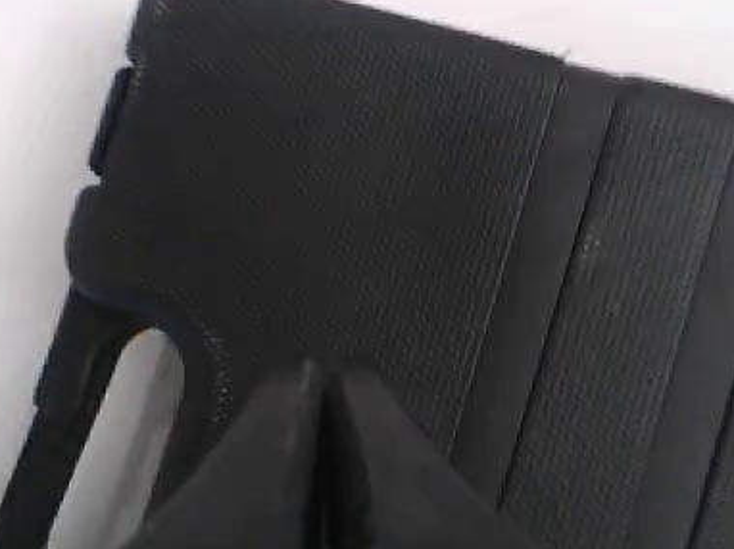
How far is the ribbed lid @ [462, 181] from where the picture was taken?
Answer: 20.3 centimetres
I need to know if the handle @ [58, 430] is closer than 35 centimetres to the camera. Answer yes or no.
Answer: Yes
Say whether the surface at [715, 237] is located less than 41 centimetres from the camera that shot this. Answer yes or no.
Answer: Yes
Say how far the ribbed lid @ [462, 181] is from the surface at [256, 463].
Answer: 12.4 centimetres
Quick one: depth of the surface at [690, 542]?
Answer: 19.9 centimetres
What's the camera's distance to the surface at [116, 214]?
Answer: 21.0 centimetres
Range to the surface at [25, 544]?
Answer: 23.6 centimetres
